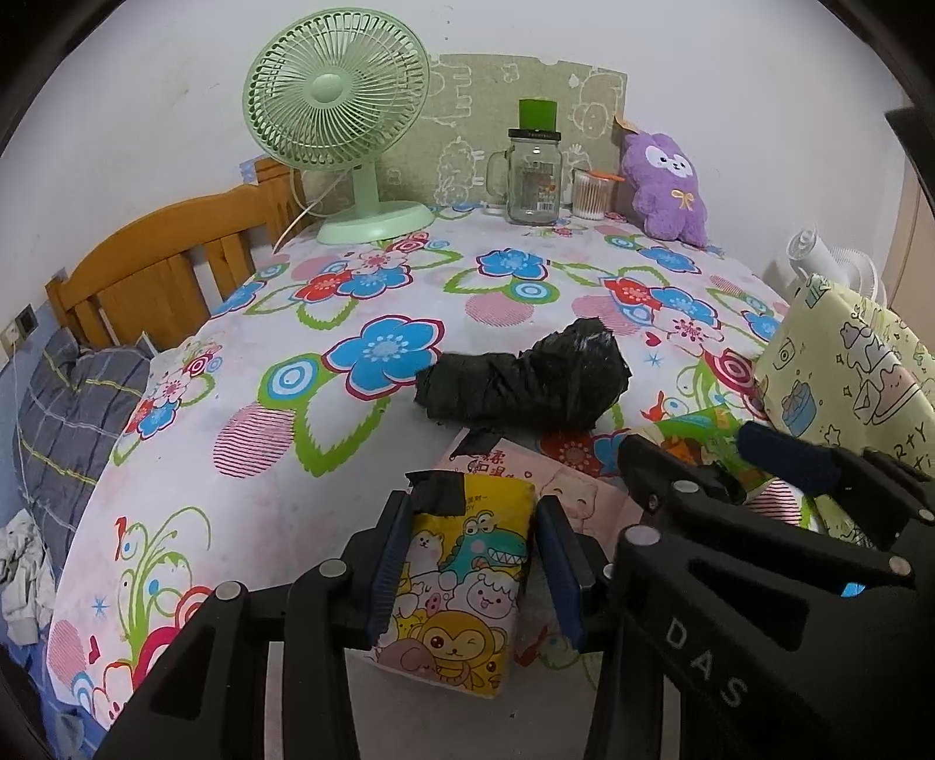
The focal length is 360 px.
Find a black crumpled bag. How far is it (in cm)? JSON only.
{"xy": [526, 383], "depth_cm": 17.3}
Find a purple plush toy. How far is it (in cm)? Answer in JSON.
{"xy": [667, 186], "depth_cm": 41.1}
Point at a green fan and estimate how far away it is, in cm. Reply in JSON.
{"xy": [339, 117], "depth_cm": 27.1}
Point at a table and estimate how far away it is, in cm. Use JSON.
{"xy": [245, 420], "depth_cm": 19.3}
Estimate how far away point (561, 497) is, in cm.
14.3
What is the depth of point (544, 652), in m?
0.108
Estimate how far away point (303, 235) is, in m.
0.477
